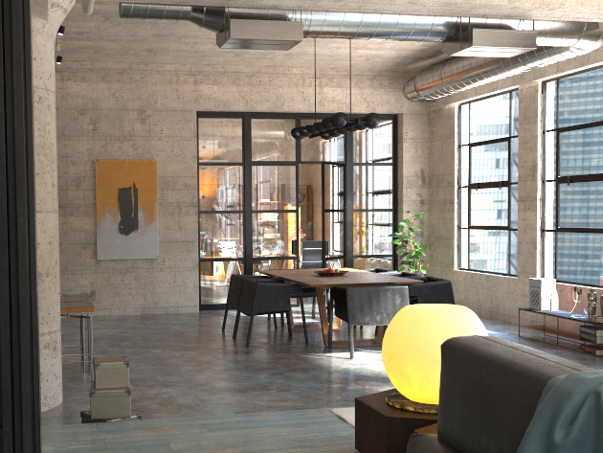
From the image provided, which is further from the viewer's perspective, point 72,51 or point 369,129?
point 369,129

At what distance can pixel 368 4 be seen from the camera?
752cm

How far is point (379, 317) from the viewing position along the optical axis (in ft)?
29.5

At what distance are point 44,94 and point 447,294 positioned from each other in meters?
5.22

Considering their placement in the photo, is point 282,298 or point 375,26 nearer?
point 375,26

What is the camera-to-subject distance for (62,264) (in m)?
12.4

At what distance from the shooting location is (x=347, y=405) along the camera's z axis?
669 centimetres

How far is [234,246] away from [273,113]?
86.6 inches

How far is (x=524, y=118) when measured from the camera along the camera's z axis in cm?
1142

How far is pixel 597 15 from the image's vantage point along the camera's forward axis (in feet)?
27.0

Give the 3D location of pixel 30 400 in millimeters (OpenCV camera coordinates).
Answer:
(-383, 246, 1167)

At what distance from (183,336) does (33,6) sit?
5344mm

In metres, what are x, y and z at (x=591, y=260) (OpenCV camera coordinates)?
(3.37, 0.40, 10.18)

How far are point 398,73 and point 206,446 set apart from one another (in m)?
10.9

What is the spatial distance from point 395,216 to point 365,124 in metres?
4.72

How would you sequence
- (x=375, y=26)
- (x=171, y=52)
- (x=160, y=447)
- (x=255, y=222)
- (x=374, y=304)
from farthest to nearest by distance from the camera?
(x=255, y=222) → (x=171, y=52) → (x=374, y=304) → (x=375, y=26) → (x=160, y=447)

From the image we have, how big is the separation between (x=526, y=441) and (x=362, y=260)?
12174 mm

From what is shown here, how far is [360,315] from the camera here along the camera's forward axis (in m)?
8.92

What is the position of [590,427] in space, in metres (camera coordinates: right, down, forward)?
(0.61, 0.43, 1.85)

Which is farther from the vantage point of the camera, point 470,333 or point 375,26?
point 375,26

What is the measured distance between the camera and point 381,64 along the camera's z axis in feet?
43.9

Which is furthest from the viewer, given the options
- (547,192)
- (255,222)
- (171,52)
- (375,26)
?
(255,222)

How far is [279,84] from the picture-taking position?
527 inches
